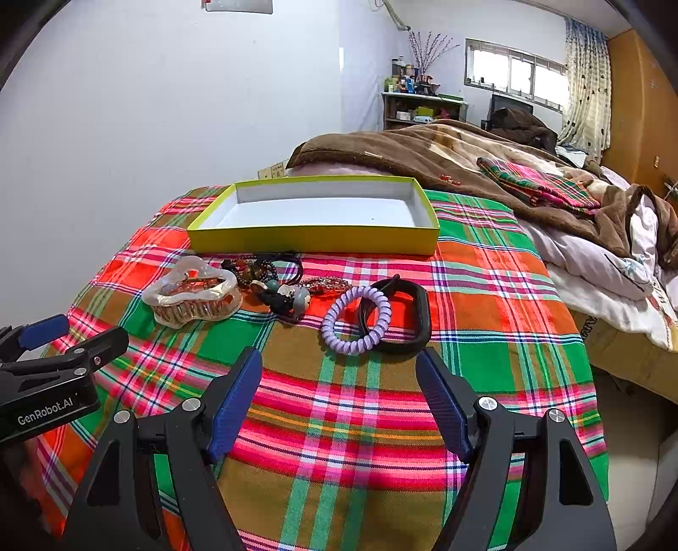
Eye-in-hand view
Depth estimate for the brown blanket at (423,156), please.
~594 mm.
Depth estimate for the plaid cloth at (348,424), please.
~140 mm.
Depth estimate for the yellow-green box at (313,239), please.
~258 mm.
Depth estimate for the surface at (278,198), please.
~381 mm.
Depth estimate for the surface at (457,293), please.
~214 mm.
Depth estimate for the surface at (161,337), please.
~191 mm.
